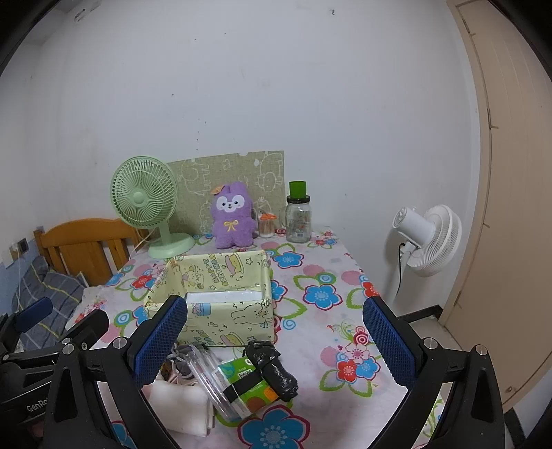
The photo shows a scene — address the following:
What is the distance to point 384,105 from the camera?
0.624 meters

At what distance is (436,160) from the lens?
710mm

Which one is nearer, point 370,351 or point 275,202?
point 370,351

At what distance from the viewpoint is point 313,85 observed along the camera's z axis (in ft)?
1.958

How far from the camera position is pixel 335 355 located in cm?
27.9

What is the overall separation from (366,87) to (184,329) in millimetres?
909

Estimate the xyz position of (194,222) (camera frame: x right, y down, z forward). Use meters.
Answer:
(-0.299, -0.052, 0.760)

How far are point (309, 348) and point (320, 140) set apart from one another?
64.4 cm

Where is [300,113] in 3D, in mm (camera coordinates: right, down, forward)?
(89, -421, 637)

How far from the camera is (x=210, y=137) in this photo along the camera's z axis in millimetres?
650

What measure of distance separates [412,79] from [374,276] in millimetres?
921

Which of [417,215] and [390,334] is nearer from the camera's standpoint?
[390,334]

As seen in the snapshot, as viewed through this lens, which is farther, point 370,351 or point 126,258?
point 126,258

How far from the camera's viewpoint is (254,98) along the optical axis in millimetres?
608

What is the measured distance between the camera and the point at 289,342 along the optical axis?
314 millimetres

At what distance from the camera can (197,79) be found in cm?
55.7

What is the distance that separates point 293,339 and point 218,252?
389 mm

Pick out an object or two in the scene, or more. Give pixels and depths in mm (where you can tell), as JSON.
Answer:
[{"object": "white floor fan", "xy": [430, 238], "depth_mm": 615}, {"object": "green pack", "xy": [249, 382], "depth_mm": 210}, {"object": "clear plastic case", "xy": [210, 376]}, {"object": "yellow patterned box", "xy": [214, 296], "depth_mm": 414}, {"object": "purple plush toy", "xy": [233, 215], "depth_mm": 640}, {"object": "white sponge", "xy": [181, 404], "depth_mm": 183}]
